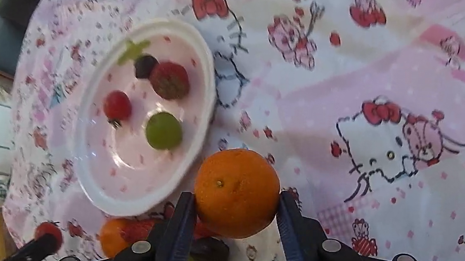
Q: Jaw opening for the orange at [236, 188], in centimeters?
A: 3.9 centimeters.
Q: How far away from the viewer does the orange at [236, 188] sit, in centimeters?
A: 10.8 centimeters.
